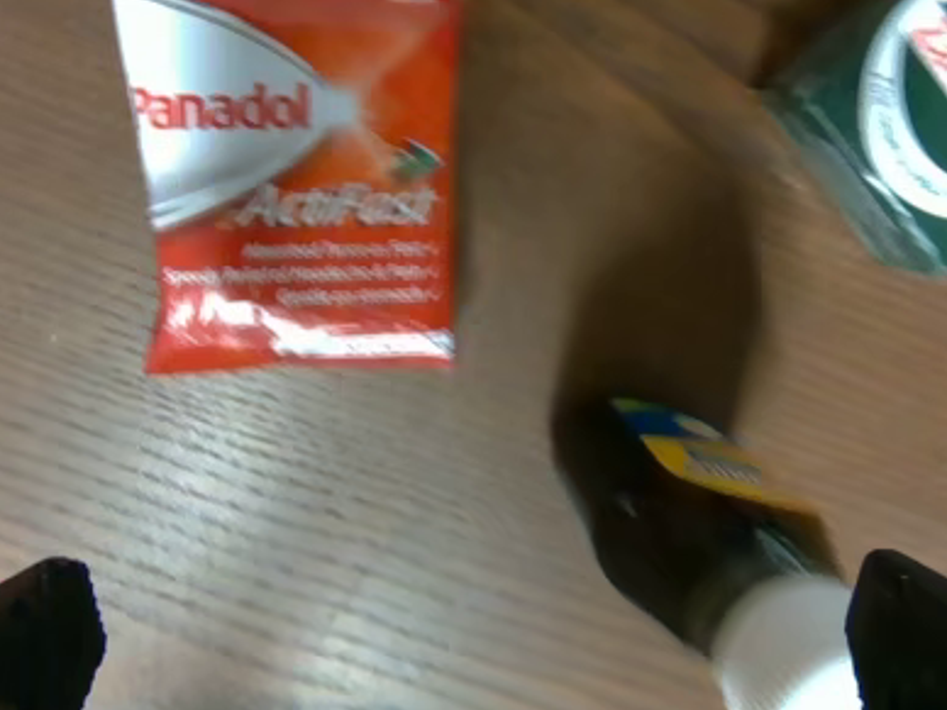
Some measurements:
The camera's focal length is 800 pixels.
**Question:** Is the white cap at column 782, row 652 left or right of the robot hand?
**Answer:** Right!

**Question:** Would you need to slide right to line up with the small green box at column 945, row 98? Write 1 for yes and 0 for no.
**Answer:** 1

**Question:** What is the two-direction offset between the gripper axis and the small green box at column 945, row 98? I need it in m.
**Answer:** 0.118 meters right / 0.036 meters up.

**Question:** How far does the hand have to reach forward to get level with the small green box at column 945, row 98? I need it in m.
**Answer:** 0.122 meters forward.

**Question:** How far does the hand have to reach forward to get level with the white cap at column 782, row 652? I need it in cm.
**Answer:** Approximately 1.6 centimeters.

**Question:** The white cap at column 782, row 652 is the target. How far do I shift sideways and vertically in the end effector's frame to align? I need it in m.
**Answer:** 0.051 meters right / 0.028 meters down.

